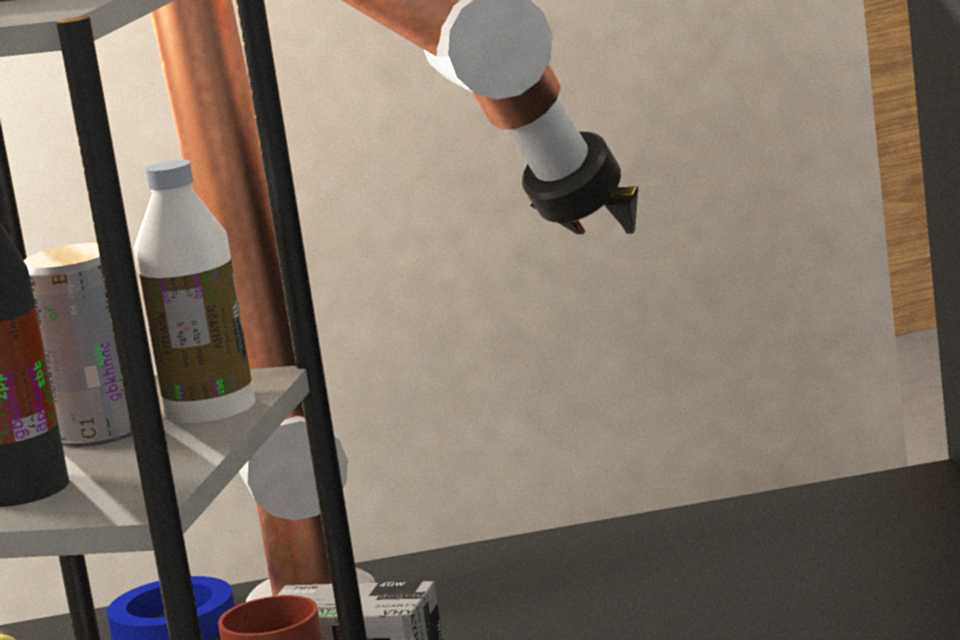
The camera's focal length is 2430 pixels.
Prompt: Which of these two is further from the camera: pixel (86, 87), the can at (79, 345)?
Response: The farther one is the can at (79, 345).

Prompt: What is the true 3D distance from the can at (79, 345) to the bottle at (191, 302), in metres?
Response: I get 0.08 m.

Prompt: What is the distance between the camera and the bottle at (191, 302), in metres?
Response: About 1.58 m from the camera.

Prompt: What's the camera's distance to pixel (747, 102), in metres?
Response: That's 2.38 m.

Prompt: What's the 3D distance pixel (86, 87) to pixel (747, 102), in metres?
Response: Best guess: 1.15 m.

